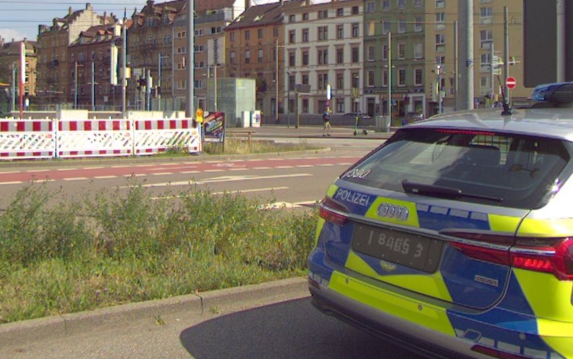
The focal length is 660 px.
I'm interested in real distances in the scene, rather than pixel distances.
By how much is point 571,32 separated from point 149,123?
1131 centimetres

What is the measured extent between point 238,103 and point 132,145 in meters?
40.1

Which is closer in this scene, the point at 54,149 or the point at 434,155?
the point at 434,155

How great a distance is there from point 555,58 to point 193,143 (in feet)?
36.9

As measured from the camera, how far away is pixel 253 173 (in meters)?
13.8

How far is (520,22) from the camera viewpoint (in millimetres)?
10338

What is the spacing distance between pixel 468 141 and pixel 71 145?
14.5 metres

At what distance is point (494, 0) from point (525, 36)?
75805 millimetres

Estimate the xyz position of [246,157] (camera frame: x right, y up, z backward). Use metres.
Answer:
(-1.11, 0.58, -17.35)

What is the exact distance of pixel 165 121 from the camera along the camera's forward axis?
59.9 feet

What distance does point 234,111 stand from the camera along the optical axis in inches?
2249

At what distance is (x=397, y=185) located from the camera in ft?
11.7

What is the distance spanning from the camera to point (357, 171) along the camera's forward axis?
393 centimetres

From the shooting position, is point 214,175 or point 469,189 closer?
point 469,189

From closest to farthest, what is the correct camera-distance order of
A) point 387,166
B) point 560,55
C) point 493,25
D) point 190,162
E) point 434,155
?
point 387,166 → point 434,155 → point 560,55 → point 190,162 → point 493,25

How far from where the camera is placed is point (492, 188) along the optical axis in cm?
361

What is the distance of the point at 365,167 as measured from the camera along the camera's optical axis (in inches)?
154

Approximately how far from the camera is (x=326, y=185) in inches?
157

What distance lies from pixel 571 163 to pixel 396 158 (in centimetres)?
94

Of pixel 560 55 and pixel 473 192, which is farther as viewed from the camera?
pixel 560 55

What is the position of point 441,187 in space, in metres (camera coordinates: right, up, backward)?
(0.78, -0.03, -3.53)

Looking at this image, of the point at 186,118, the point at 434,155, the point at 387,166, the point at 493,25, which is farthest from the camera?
the point at 493,25

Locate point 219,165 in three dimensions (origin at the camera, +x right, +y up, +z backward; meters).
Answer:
(-1.59, 0.33, -15.33)
